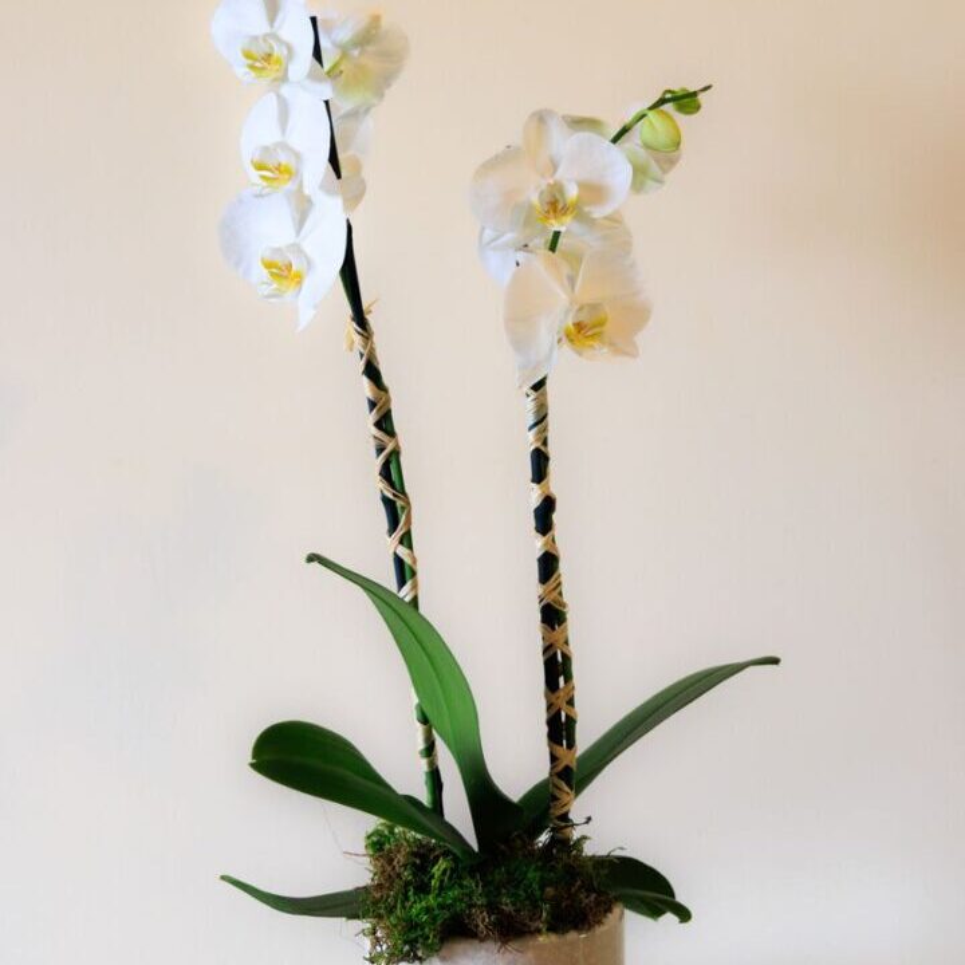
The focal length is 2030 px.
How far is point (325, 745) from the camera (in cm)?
119.8
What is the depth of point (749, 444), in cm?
151.3
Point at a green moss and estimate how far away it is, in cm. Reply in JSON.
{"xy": [473, 894], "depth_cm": 121.1}
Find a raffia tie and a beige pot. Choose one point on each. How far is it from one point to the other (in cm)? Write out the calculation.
Raffia tie: pixel (400, 499), depth ≈ 126.3 cm
Beige pot: pixel (543, 948), depth ≈ 119.6 cm
Gap across the image ≈ 27.8 cm
Depth gap = 126.3 − 119.6 = 6.7 cm
Total distance = √(gap across the image² + depth gap²) = √(27.8² + 6.7²) = 28.6 cm
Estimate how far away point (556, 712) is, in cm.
126.9
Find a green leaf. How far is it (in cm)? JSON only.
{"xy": [442, 704], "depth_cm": 122.5}
